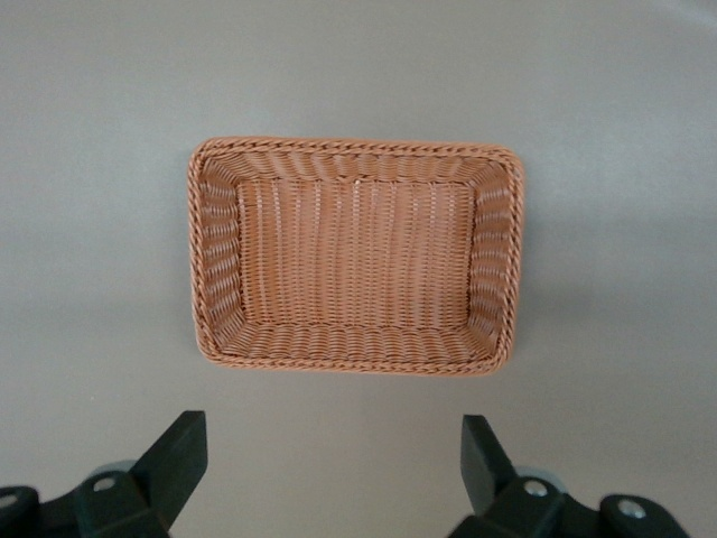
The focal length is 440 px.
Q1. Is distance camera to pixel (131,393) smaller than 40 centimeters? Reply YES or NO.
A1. NO.

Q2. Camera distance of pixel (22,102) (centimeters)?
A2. Roughly 49.3 centimeters.

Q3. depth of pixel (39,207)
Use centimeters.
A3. Roughly 51.3 centimeters.

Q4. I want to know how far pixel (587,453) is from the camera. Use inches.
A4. Roughly 21.9 inches.

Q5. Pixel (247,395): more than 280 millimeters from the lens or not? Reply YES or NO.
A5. YES.

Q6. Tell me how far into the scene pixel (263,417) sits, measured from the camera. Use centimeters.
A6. Roughly 55.4 centimeters.

